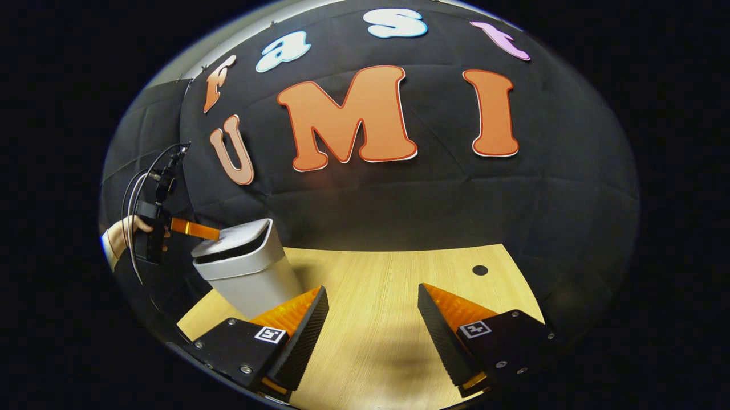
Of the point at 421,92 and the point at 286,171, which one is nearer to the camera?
the point at 421,92

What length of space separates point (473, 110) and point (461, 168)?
20.3 cm

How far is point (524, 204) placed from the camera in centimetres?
48.5

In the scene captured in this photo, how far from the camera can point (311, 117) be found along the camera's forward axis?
46.8cm

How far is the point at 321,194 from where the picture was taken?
0.603m

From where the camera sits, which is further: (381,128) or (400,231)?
(400,231)

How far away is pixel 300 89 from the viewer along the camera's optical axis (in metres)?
0.425

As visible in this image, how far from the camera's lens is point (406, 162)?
1.647 ft

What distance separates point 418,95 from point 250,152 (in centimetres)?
60.8

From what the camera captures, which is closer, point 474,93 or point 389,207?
point 474,93

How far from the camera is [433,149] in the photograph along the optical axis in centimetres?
46.3

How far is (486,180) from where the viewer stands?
1.570ft

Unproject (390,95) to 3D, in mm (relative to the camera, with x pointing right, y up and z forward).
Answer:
(66, 343, 399)

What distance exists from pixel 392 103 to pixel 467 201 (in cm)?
40.3

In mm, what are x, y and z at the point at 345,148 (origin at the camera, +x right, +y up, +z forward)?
(-59, 201, 505)

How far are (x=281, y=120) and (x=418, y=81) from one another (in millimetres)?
437

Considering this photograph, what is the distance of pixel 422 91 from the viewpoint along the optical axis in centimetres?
38.2
